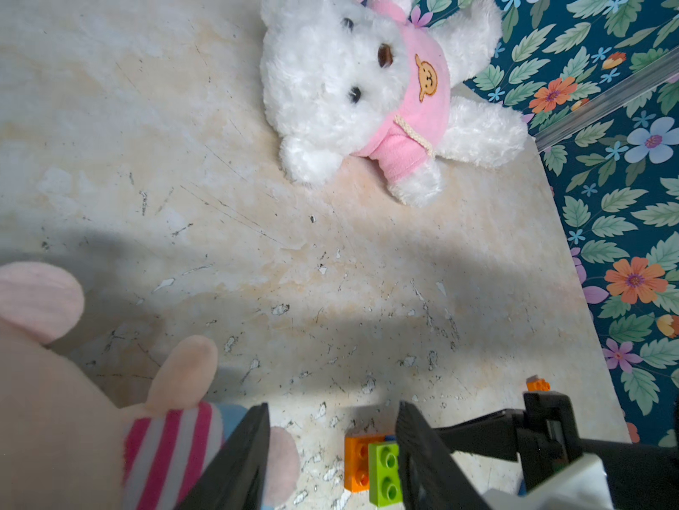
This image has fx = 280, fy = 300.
**Question:** Please give distance of point [559, 114] from point [571, 438]. Report lengths in inches. Just the number.
**Answer:** 32.2

**Question:** Which one is less deep in the scene, point [571, 438] or point [55, 473]?
**Answer:** point [55, 473]

**Question:** please estimate depth for point [2, 250]
Report lengths in inches. Just the number.
**Answer:** 5.9

**Question:** Measure the straight-line distance from point [55, 473] to point [2, 250]. Report lengths in inches. Just the number.
**Answer:** 5.2

**Question:** What distance separates point [153, 236] from point [343, 188], in inches? Just the number.
**Answer:** 7.0

**Question:** point [559, 114] further from lens than point [587, 320]
Reply YES or NO.
**Answer:** YES.

**Question:** which one closer to camera, point [343, 188] or point [153, 236]?
**Answer:** point [153, 236]

